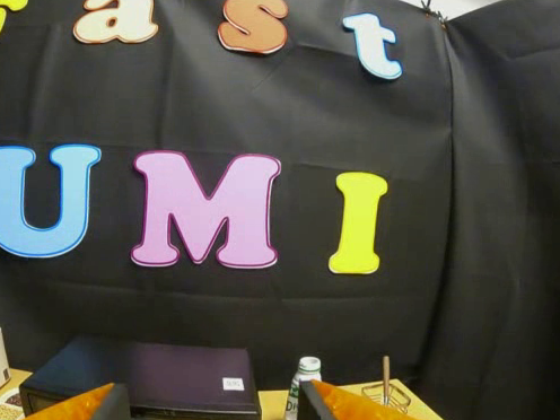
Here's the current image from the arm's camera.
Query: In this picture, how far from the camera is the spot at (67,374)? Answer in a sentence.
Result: From the lens, the spot at (67,374) is about 41.6 cm away.
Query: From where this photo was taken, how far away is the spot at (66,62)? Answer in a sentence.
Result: Seen from the camera, the spot at (66,62) lies at a depth of 78.7 cm.
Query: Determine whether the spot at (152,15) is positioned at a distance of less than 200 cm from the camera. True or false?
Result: true
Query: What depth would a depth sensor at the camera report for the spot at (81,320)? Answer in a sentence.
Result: In camera coordinates, the spot at (81,320) has a depth of 76.9 cm.
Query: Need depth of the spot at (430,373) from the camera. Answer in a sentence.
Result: Relative to the camera, the spot at (430,373) sits at a depth of 105.0 cm.
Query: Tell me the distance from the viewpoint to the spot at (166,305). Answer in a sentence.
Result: The range from the camera to the spot at (166,305) is 83.5 cm.
